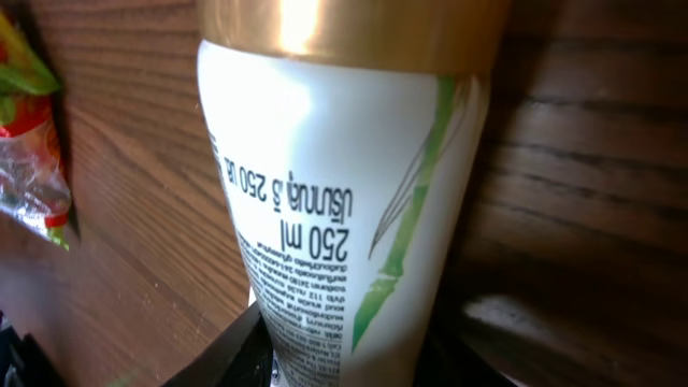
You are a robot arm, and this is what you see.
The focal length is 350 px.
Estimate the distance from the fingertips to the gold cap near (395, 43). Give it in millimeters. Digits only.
74
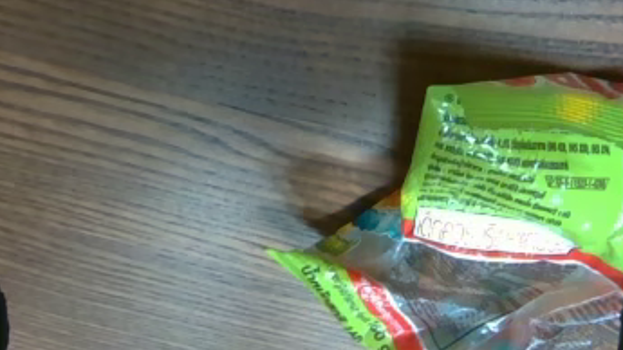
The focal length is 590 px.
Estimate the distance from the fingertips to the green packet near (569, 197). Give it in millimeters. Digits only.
100
